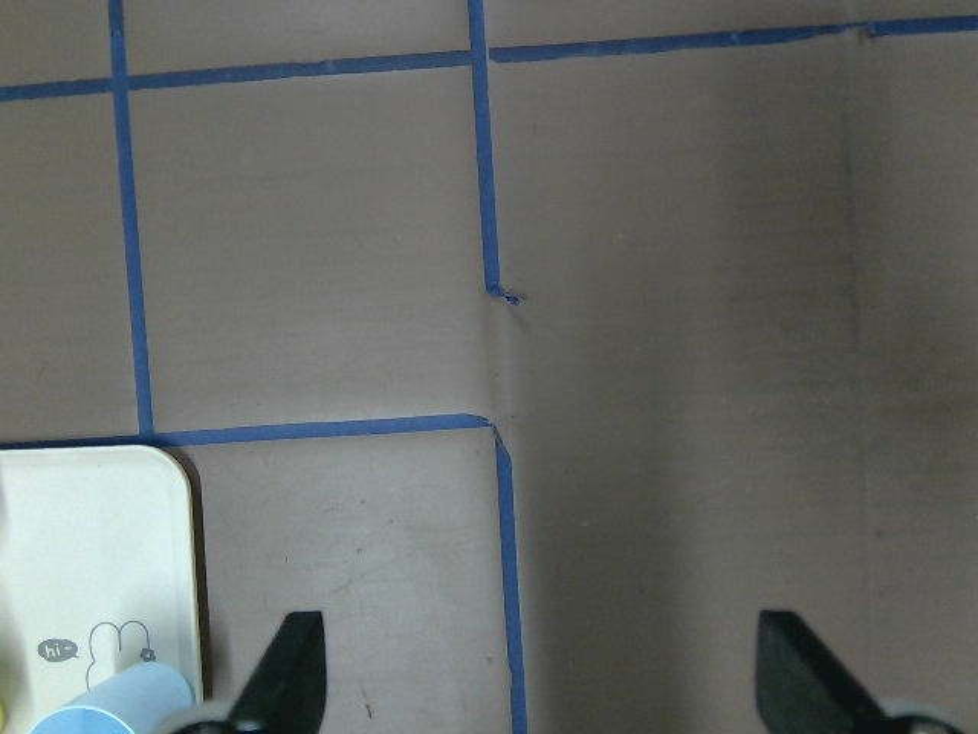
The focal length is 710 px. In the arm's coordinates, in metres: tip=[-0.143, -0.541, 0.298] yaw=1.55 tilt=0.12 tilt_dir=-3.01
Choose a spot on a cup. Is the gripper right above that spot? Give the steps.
Cup: pixel (144, 695)
Spot straight below the gripper: (524, 456)
Offset right in the image ~ -0.240 m
Offset up in the image ~ -0.139 m
Image right, in the arm's axes = (cos(yaw), sin(yaw)) = (cos(1.55), sin(1.55)) = (0.021, 1.000)
Image up, in the arm's axes = (-sin(yaw), cos(yaw)) = (-1.000, 0.021)
Move = offset right * image right + offset up * image up = -0.240 * (0.021, 1.000) + (-0.139) * (-1.000, 0.021) = (0.134, -0.243) m
Target = tip + move = (-0.143, -0.541) + (0.134, -0.243) = (-0.009, -0.784) m
Length of the move = sqrt(0.134**2 + (-0.243)**2) = 0.277 m
Lined up (within 0.02 m)? 0.277 >= 0.02, so no
